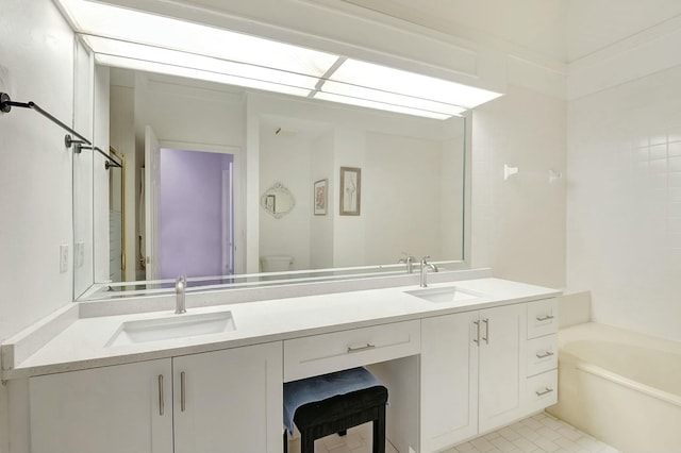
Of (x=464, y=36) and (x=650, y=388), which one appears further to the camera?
(x=464, y=36)

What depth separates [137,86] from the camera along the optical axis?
1.49 meters

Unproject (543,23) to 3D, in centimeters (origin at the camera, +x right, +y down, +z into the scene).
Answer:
(165, -165, 250)

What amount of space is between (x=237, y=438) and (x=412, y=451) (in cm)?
92

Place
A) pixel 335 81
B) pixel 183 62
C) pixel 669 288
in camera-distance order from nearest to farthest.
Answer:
pixel 183 62
pixel 335 81
pixel 669 288

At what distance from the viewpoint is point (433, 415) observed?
1.50 meters

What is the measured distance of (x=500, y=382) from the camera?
5.53 ft

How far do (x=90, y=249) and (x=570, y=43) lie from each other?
150 inches

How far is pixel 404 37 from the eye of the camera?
6.04 feet

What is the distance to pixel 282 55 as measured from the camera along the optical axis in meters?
1.62

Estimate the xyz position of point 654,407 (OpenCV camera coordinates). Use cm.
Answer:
(163, 94, 159)

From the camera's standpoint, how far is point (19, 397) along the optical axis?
0.88m

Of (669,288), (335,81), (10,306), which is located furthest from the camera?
(669,288)

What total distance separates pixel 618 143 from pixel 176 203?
10.7 feet

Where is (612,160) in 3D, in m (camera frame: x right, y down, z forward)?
(2.22, -0.54, 2.50)

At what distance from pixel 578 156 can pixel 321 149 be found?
236 centimetres

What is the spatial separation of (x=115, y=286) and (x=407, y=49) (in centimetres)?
203

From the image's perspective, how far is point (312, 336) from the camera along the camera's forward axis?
1230mm

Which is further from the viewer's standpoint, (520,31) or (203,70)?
(520,31)

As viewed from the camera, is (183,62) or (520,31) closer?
(183,62)

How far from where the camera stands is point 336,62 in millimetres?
1704

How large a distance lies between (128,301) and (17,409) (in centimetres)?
55

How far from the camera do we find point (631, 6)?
2.27m
